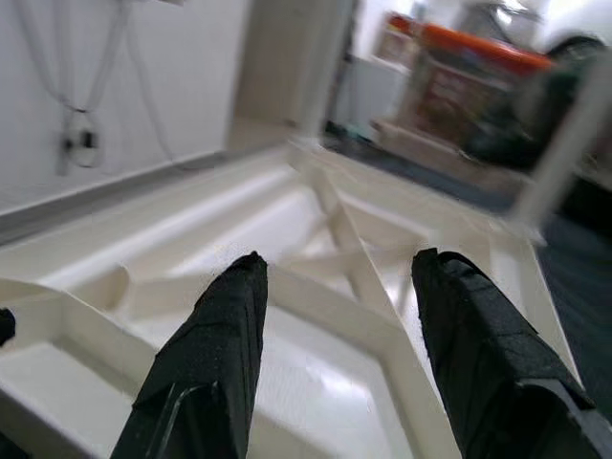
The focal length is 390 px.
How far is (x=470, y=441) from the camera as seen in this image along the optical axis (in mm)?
68

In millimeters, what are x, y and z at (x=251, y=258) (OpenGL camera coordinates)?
(-14, -9, -99)

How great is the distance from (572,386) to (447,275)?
0.030m

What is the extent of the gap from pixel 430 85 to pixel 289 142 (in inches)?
25.17

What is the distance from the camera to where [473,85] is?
930mm

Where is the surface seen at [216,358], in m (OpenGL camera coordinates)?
(-0.015, -0.022, -0.063)

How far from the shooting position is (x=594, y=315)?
378 millimetres

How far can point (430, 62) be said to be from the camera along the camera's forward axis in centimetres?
95.0

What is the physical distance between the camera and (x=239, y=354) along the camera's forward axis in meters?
0.069

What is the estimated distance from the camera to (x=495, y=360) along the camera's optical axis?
0.062 meters

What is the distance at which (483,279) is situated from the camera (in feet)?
0.264

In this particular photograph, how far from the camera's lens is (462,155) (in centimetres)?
95.8

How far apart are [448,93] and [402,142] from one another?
160mm

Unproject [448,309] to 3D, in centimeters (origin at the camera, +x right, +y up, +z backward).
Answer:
(2.9, -1.8, -8.0)

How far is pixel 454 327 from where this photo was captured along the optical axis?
7.6 cm

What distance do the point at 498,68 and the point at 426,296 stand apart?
3.281 feet

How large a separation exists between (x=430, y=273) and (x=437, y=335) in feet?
0.046
